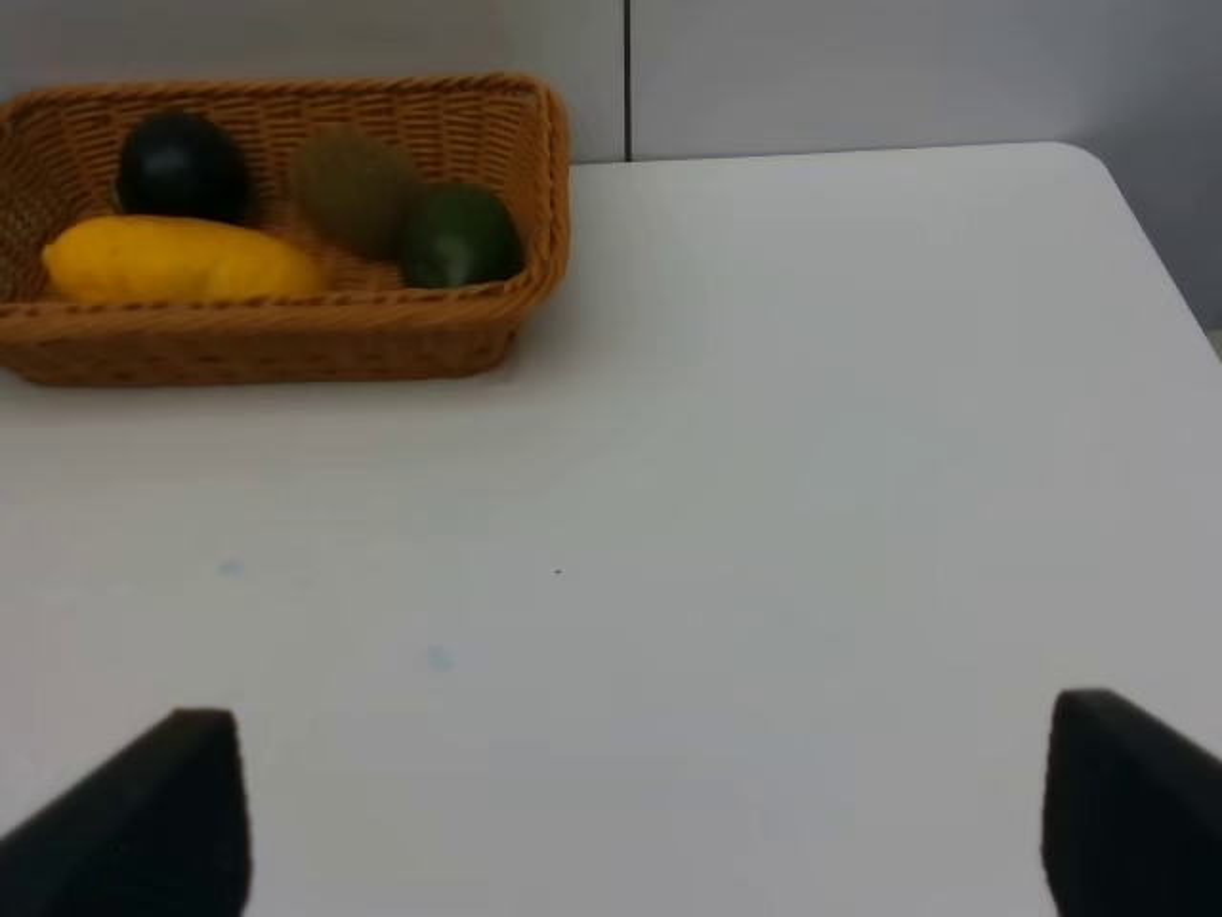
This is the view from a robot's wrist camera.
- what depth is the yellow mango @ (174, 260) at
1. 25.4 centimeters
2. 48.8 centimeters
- 2.
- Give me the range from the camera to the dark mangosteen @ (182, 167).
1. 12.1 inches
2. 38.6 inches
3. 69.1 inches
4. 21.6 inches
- 4.
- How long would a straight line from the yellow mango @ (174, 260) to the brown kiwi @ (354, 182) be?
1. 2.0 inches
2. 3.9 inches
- 2.
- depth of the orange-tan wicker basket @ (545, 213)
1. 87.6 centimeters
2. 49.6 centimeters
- 2.
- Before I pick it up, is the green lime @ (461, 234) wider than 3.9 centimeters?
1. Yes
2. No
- 1.
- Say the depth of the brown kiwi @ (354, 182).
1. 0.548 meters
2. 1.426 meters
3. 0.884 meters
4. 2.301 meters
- 1.
